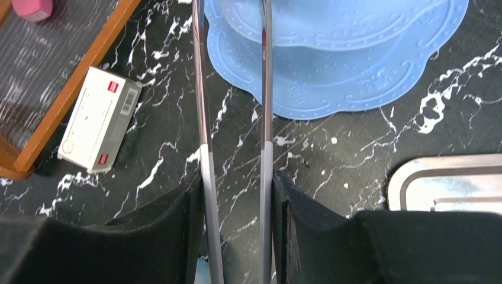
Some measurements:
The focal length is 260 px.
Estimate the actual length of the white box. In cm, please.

Approximately 11 centimetres.

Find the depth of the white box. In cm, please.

Approximately 29 centimetres.

